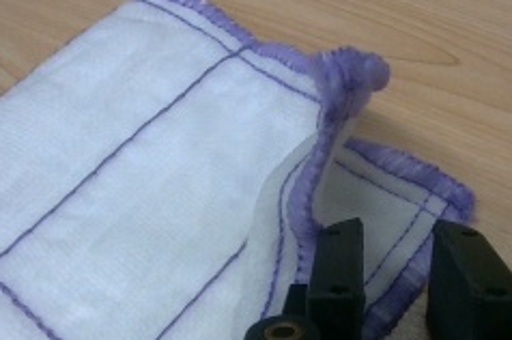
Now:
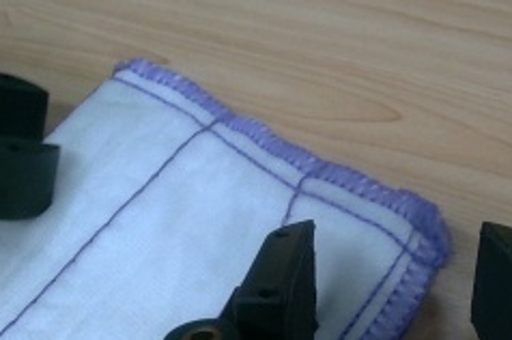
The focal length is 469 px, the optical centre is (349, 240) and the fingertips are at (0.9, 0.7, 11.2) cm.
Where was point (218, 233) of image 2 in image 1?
[249, 153]
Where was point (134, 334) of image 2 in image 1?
[162, 248]
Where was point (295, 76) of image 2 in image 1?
[352, 12]
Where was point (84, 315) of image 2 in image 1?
[108, 227]
